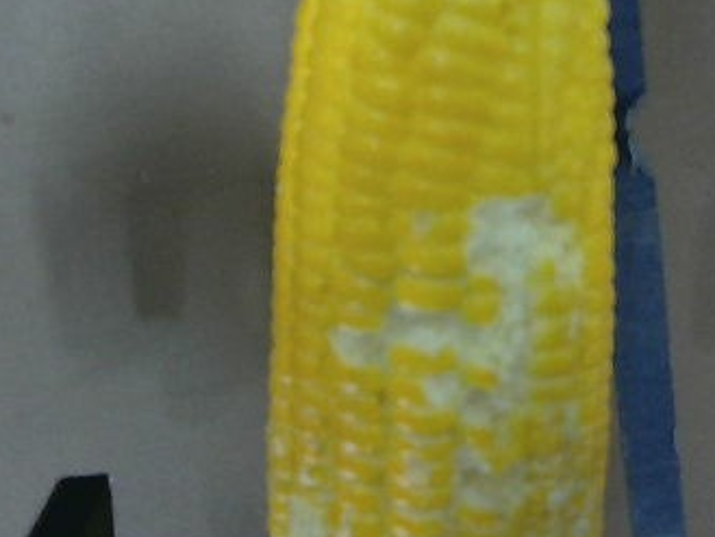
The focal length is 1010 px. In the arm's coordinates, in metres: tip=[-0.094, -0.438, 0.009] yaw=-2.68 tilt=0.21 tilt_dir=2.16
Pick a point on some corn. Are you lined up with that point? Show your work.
Corn: pixel (442, 364)
Where the gripper would land: (412, 494)
Offset right in the picture ≈ 0.000 m
Offset up in the picture ≈ 0.039 m
Picture right, in the arm's axes = (cos(yaw), sin(yaw)) = (cos(-2.68), sin(-2.68)) = (-0.895, -0.445)
Picture up, in the arm's axes = (-sin(yaw), cos(yaw)) = (0.445, -0.895)
Move = offset right · picture right + offset up · picture up = 0.000 · (-0.895, -0.445) + 0.039 · (0.445, -0.895) = (0.017, -0.035) m
Goal = tip + move = (-0.094, -0.438) + (0.017, -0.035) = (-0.077, -0.473) m
Length of the move = √(0.017² + (-0.035)²) = 0.039 m
Lined up (within 0.02 m)? 0.039 ≥ 0.02, so no
